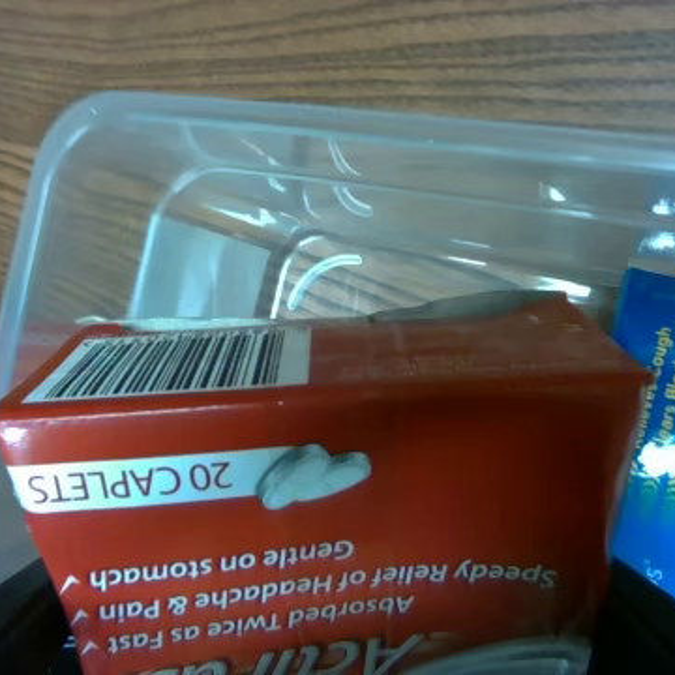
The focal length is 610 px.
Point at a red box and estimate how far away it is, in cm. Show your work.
Location: (334, 516)
Endpoints: (20, 502), (622, 479)
Size in pixels = √((622 − 20)² + (502 − 479)²) = 602 px
True size ≈ 6.0 cm
Depth = focal length × true size ÷ size in pixels = 610 × 6.0 ÷ 602 = 6.1 cm
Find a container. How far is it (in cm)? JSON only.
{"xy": [218, 207], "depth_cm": 24.0}
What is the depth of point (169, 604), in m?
0.064
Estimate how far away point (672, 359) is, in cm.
14.8
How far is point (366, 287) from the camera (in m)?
0.213
